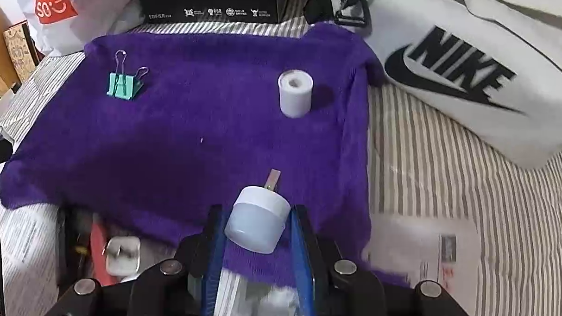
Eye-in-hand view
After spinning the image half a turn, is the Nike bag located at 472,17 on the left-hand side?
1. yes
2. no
1
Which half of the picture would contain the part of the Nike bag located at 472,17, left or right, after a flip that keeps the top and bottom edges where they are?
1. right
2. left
2
